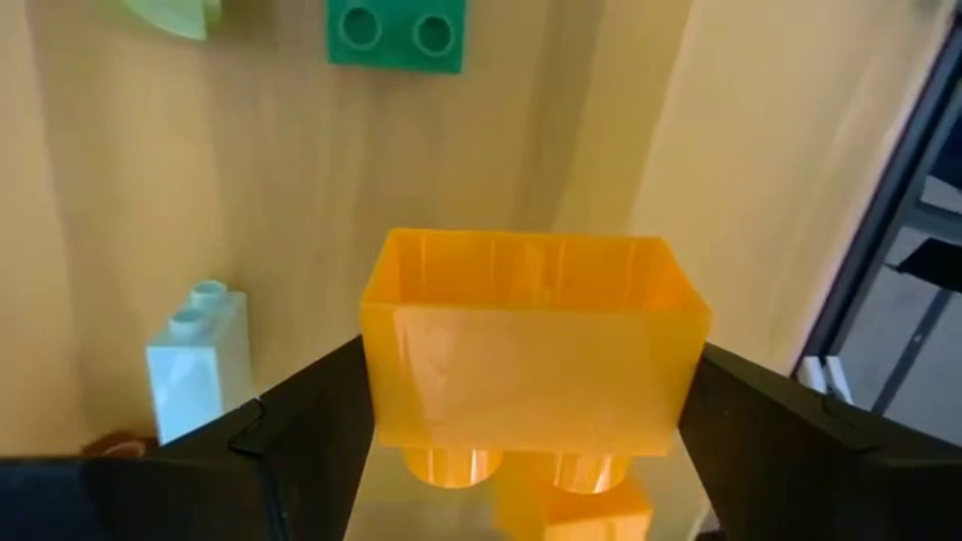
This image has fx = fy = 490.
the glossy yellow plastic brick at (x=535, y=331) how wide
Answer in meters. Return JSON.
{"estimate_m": 0.061}
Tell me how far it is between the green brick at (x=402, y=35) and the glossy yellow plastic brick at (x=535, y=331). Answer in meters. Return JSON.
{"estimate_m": 0.071}
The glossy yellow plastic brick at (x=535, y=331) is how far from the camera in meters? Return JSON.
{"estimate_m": 0.086}
